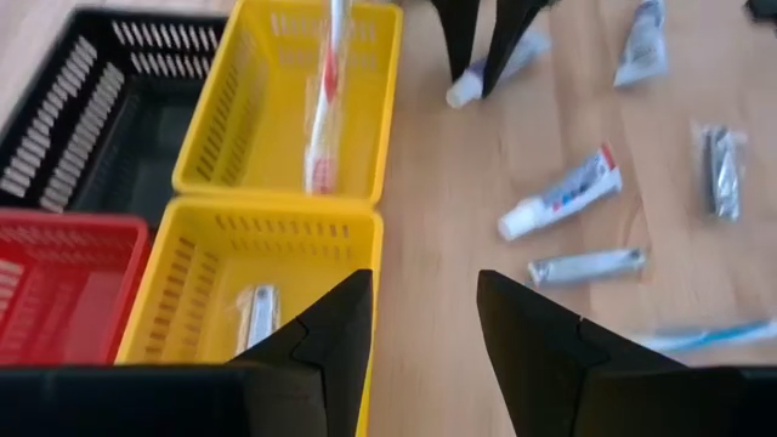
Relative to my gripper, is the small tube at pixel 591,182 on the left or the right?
Right.
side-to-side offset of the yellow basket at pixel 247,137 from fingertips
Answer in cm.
Left 11.2 cm.
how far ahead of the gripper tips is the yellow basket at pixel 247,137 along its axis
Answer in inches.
7.2 in.
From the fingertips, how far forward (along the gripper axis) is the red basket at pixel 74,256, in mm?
115 mm.
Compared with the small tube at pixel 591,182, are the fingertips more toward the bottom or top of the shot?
Bottom.
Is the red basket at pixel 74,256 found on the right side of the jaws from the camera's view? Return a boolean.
False
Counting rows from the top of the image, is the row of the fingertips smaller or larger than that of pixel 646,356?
Smaller.
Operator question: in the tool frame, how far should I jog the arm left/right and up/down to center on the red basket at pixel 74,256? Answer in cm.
Left 20.0 cm, then down 4.3 cm.
